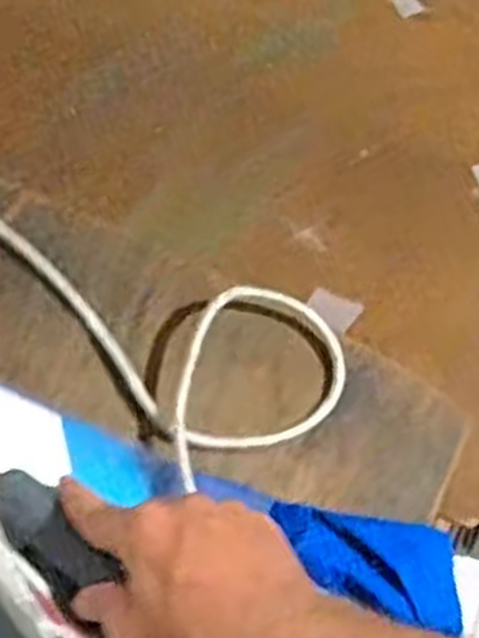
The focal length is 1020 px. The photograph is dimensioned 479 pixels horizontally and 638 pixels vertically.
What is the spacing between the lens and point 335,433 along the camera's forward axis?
660mm

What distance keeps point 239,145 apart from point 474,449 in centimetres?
28.7

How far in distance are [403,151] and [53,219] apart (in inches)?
10.29

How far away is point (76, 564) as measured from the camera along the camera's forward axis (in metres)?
0.500

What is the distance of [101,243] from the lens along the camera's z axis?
718 millimetres

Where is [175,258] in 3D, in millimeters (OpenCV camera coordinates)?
(-45, -42, 719)

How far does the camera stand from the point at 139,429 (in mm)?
637

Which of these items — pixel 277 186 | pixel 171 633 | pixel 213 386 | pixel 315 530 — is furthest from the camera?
pixel 277 186

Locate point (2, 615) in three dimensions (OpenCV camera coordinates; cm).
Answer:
(-13.6, 17.0, 58.2)

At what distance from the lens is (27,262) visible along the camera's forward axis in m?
0.693

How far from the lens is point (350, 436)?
2.163 feet

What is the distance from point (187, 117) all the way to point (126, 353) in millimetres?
220

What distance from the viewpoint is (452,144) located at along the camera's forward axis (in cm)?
77.9

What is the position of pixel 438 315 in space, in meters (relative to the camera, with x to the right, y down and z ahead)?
(0.137, -0.002, 0.709)

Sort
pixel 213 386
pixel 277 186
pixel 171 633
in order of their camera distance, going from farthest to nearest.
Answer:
pixel 277 186 → pixel 213 386 → pixel 171 633

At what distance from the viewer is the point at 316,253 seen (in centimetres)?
72.6

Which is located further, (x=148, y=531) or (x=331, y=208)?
(x=331, y=208)

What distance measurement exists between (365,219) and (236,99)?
14.7 centimetres

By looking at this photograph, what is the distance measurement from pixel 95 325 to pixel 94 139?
0.174 m

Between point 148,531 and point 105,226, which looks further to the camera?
point 105,226

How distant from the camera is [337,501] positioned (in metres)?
0.633

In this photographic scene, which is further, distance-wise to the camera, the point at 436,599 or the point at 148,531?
the point at 436,599

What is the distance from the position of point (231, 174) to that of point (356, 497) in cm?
26.2
